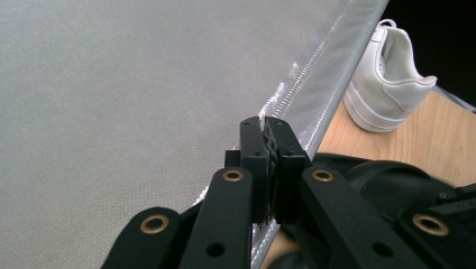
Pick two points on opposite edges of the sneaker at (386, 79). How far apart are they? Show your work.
Physical size ~ 12.6 cm
Endpoints: (354, 119), (411, 49)
Size in the image = sqrt((411 - 354)**2 + (119 - 49)**2) = 90 px
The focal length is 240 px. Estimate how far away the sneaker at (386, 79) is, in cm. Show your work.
Depth = focal length * physical size / size in the image = 240 * 12.6 / 90 = 33.6 cm
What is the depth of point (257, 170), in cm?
8.2
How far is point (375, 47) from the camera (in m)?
0.341
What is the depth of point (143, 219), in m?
0.062
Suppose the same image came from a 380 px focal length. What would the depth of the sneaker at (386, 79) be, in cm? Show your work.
Depth = focal length * physical size / size in the image = 380 * 12.6 / 90 = 53.2 cm
